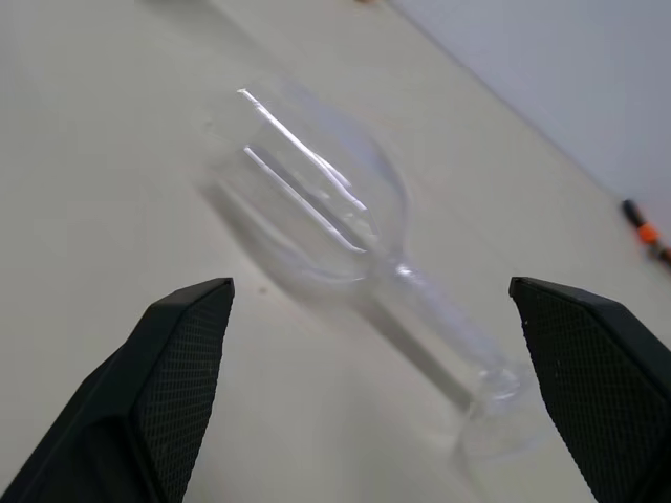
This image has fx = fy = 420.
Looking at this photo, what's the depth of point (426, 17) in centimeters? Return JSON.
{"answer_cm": 61.5}

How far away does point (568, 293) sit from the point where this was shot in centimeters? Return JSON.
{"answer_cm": 8.2}

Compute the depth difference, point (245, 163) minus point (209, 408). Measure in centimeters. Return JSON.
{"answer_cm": 16.1}

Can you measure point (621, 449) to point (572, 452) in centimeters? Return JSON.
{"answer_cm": 1.3}

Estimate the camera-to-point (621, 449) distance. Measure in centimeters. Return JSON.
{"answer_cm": 6.4}

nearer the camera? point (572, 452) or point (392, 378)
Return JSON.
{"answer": "point (572, 452)"}

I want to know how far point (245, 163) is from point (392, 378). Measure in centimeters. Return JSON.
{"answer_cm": 14.6}

